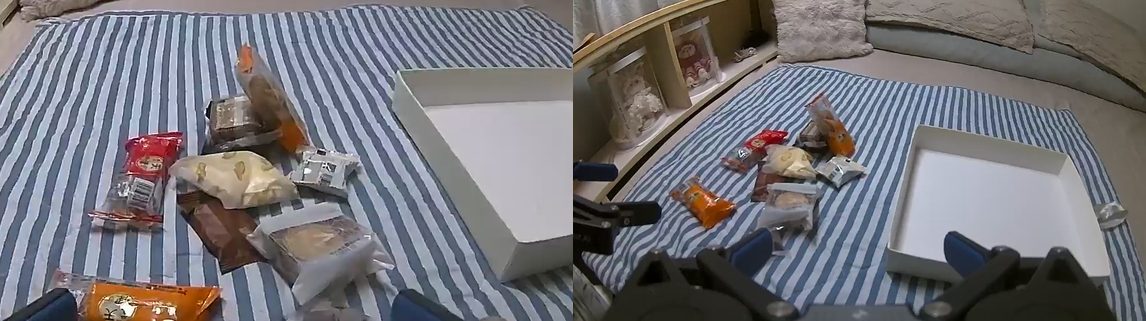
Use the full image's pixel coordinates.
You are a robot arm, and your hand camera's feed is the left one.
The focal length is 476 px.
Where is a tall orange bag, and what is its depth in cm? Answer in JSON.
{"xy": [270, 101], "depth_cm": 44.8}
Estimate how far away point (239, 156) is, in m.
0.436
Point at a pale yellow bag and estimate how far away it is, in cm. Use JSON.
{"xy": [236, 178], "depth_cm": 41.2}
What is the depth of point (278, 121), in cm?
46.1
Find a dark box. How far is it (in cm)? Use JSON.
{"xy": [233, 120], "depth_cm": 47.5}
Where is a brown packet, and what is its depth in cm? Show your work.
Position in the image: (221, 230)
Opposite edges: (201, 239), (243, 210)
Apparent size = √((243 − 201)² + (239 − 210)²) = 51 px
Actual size ≈ 4.5 cm
Depth = focal length × actual size / apparent size = 476 × 4.5 / 51 = 42.0 cm
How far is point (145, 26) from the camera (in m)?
0.700
